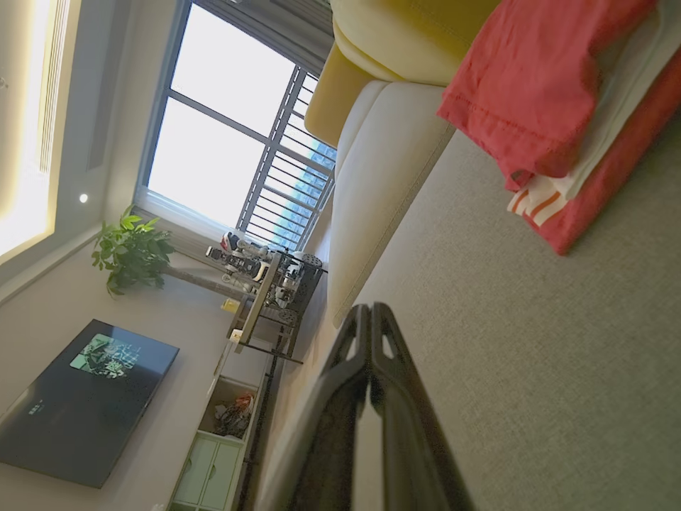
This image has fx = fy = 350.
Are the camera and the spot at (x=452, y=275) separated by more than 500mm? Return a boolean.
False
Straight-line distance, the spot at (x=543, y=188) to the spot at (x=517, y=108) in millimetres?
45mm.
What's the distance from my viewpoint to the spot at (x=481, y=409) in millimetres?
196mm.
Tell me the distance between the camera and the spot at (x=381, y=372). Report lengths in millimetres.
76mm.
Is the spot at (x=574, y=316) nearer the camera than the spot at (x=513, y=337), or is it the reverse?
The spot at (x=574, y=316).
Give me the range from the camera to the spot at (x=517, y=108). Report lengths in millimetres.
183mm.
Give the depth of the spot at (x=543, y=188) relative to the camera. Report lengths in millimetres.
184mm.
